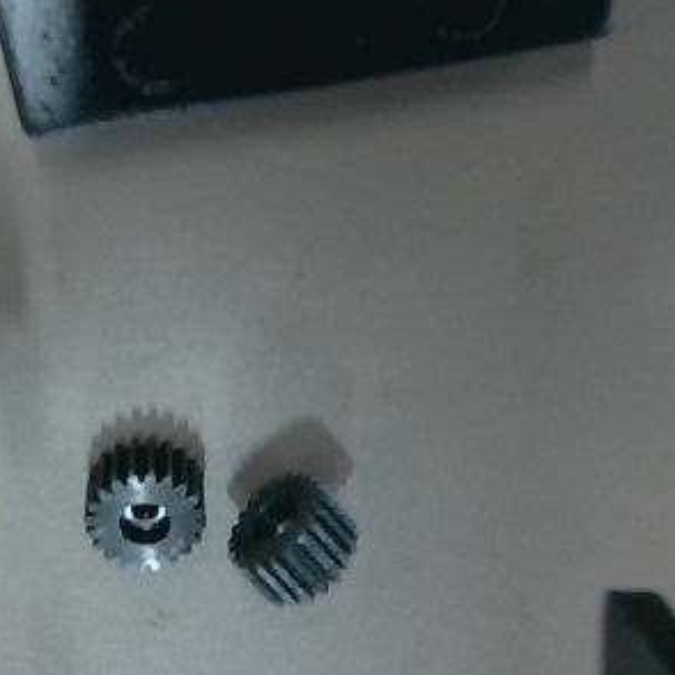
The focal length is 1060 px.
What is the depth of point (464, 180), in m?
0.176
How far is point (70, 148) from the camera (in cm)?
17.1
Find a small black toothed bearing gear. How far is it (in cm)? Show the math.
Position in the image: (295, 536)
Edge pixels: (250, 581), (333, 498)
Apparent size = sqrt((333 - 250)^2 + (581 - 498)^2) = 117 px
True size: about 2.1 cm
Depth = focal length * true size / apparent size = 1060 * 2.1 / 117 = 19.0 cm
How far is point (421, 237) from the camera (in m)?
0.180
